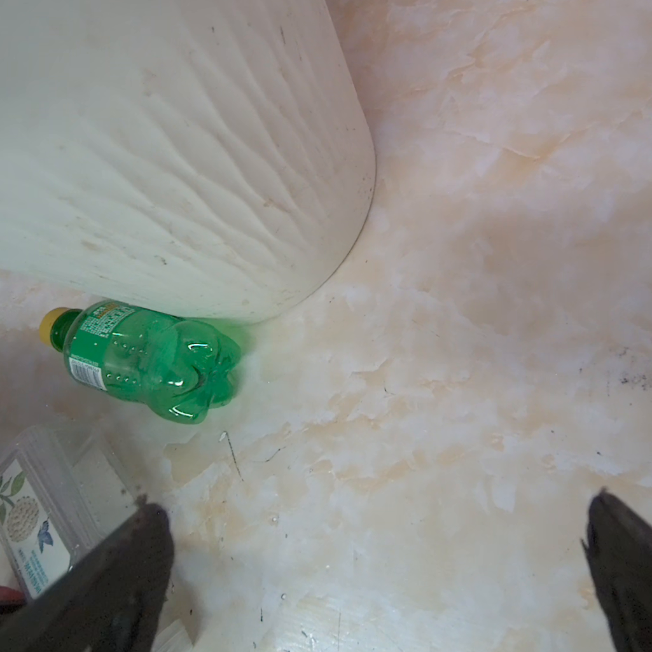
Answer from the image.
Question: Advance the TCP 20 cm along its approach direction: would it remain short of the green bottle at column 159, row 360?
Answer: No

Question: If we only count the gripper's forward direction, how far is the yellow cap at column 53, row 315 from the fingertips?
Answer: 217 mm

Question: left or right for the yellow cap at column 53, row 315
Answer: Left

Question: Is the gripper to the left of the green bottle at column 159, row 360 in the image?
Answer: No

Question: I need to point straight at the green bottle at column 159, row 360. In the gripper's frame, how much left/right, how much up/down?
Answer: Left: 135 mm and down: 80 mm

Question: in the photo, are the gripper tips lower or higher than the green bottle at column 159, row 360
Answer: Lower

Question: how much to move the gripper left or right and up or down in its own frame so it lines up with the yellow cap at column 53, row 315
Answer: Left: 241 mm and down: 83 mm

